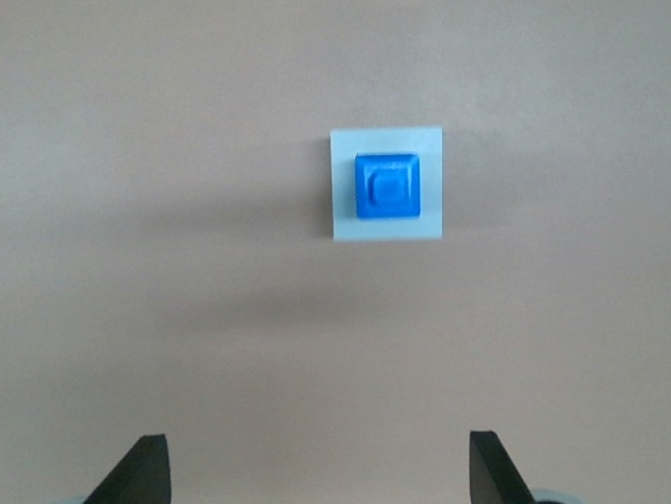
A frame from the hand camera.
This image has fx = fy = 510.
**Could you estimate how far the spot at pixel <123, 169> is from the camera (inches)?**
20.0 in

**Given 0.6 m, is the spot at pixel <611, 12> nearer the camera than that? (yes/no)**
Yes

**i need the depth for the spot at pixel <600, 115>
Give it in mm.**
468 mm

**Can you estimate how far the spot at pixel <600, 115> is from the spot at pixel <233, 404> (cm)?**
46.9 cm

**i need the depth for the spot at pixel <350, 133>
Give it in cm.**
45.2 cm

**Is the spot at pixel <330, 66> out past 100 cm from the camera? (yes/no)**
No

